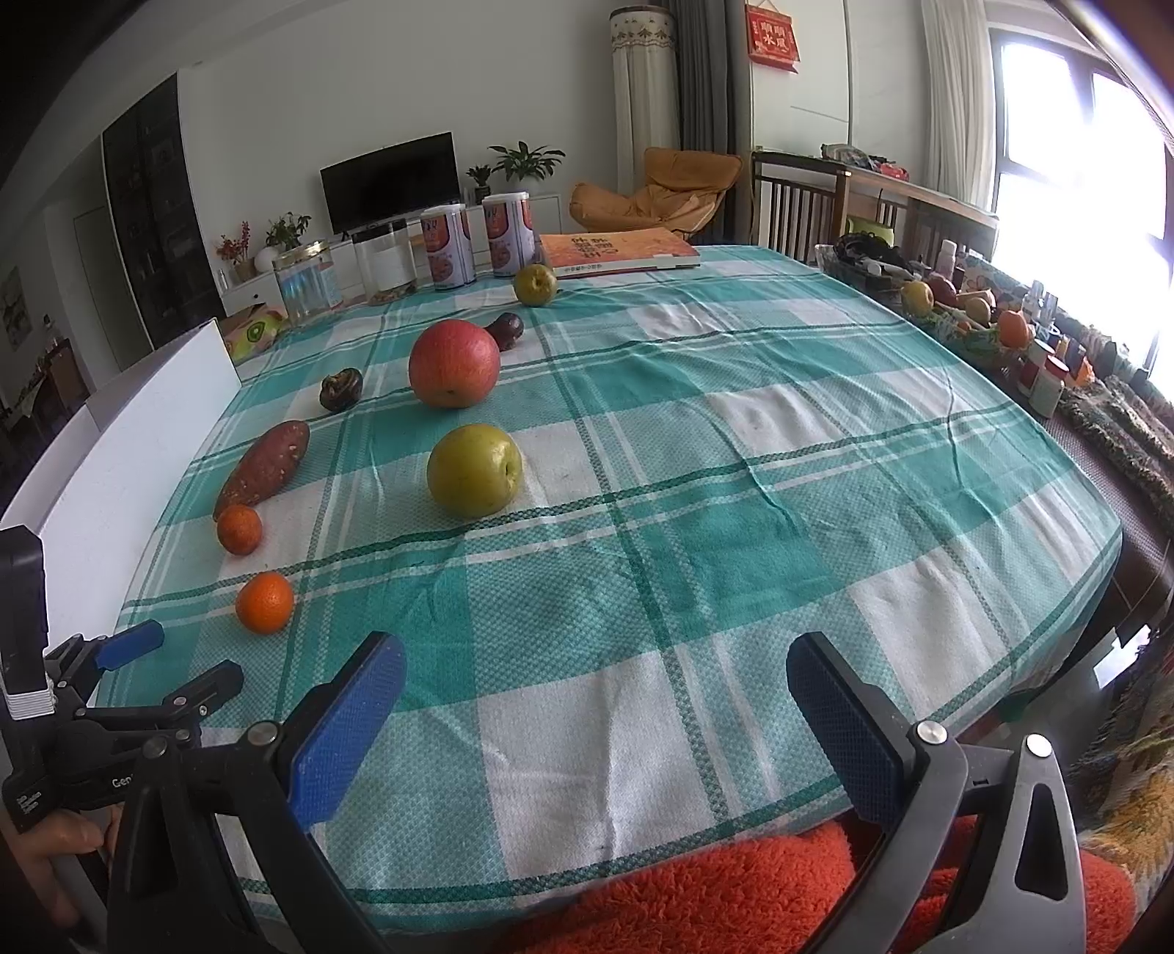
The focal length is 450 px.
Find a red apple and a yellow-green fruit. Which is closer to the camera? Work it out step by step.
Red apple: pixel (454, 362), depth ~ 27.8 cm
Yellow-green fruit: pixel (475, 465), depth ~ 21.2 cm
Compare the depths: 21.2 < 27.8
Answer: yellow-green fruit
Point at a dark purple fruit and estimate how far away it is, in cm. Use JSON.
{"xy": [340, 389], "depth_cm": 32.7}
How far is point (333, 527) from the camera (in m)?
0.236
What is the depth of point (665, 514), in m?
0.229
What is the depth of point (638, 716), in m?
0.156
